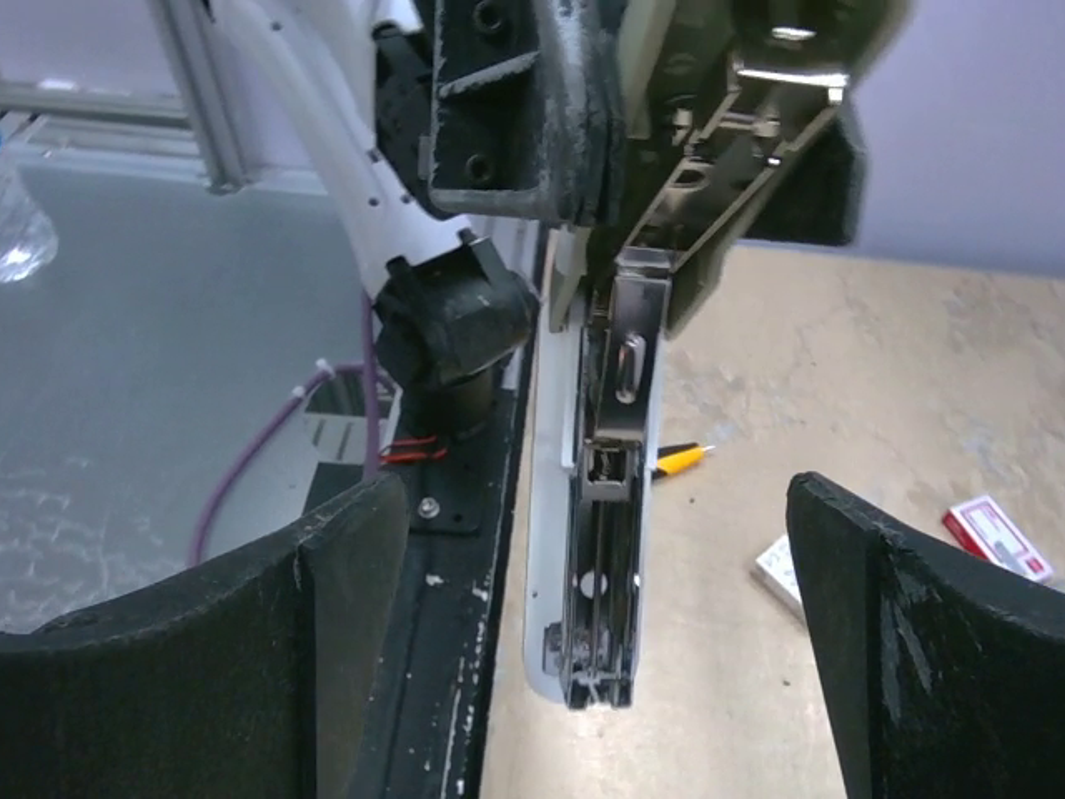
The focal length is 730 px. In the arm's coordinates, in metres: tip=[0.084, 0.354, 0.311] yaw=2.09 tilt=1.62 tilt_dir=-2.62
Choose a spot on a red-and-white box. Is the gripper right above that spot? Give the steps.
Red-and-white box: pixel (980, 525)
Where the gripper would land: (596, 485)
Error right in the picture ≈ 0.289 m
Error up in the picture ≈ 0.184 m (as if seen from straight overhead; perspective puts the point's pixel below the landing spot)
Picture right, in the arm's axes = (cos(yaw), sin(yaw)) = (cos(2.09), sin(2.09)) = (-0.496, 0.868)
Picture up, in the arm's axes = (-sin(yaw), cos(yaw)) = (-0.868, -0.496)
Move = error right · picture right + error up · picture up = 0.289 · (-0.496, 0.868) + 0.184 · (-0.868, -0.496) = (-0.303, 0.160) m
New position = tip + move = (0.084, 0.354) + (-0.303, 0.160) = (-0.219, 0.514) m
Length of the move = √((-0.303)² + 0.160²) = 0.343 m
Lined up (within 0.02 m)? 0.343 ≥ 0.02, so no
